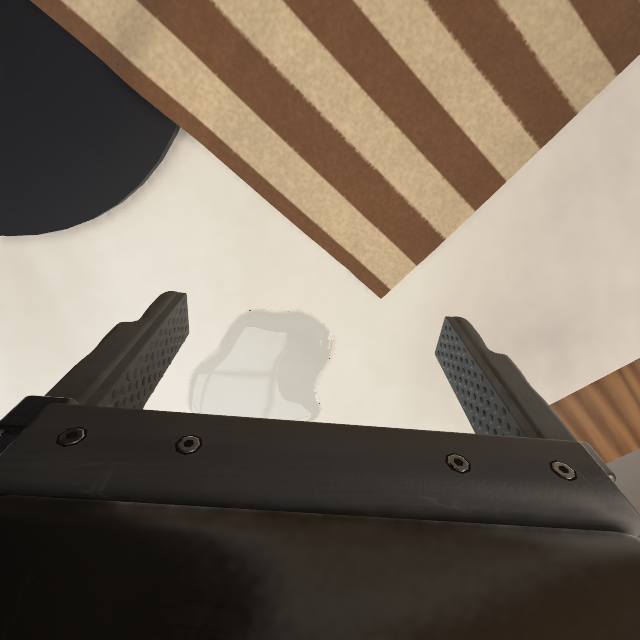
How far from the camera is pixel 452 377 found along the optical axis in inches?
5.79

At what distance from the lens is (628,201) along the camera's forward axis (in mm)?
244

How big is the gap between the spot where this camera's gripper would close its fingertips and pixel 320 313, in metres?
0.117

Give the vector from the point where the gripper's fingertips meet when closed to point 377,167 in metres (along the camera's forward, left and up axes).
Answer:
(0.069, -0.038, 0.097)

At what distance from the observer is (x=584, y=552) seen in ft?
0.185

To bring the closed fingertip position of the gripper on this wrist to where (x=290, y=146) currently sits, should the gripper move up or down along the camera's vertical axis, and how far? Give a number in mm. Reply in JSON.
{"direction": "up", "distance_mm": 107}

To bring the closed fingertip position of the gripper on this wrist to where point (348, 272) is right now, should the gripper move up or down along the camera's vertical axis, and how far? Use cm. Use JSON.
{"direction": "up", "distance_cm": 3.6}

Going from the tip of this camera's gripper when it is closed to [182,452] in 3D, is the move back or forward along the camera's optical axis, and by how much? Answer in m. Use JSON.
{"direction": "back", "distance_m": 0.098}

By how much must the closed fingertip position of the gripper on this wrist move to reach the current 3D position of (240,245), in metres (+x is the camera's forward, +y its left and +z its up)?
(0.092, 0.053, 0.053)

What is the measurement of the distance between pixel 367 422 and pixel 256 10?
0.975 ft

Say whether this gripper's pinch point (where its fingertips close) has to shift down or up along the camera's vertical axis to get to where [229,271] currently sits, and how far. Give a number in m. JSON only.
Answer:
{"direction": "up", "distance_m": 0.036}

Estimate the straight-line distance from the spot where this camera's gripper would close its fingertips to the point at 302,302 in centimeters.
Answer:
11.4

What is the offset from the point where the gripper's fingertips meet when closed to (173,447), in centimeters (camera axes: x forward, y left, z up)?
(-9.7, 2.5, -2.1)

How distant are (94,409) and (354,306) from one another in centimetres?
21.8

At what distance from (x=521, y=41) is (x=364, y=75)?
0.086 meters

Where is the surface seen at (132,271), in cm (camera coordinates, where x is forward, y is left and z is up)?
(26.4, 13.3, 3.4)

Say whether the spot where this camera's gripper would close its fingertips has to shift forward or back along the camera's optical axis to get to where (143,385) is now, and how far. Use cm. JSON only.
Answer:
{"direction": "back", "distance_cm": 4.4}

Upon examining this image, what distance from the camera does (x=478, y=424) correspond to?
0.404 ft

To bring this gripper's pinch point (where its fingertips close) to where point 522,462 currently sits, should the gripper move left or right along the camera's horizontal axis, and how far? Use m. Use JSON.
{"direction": "right", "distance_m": 0.041}

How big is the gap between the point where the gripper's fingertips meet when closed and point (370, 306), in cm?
12.1
